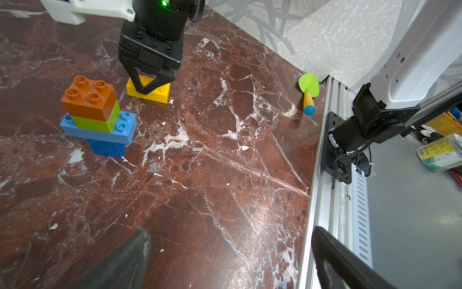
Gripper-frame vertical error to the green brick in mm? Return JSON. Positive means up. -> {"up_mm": 29}
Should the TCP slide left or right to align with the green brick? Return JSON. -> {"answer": "left"}
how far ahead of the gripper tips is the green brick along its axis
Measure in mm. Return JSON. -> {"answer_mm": 96}
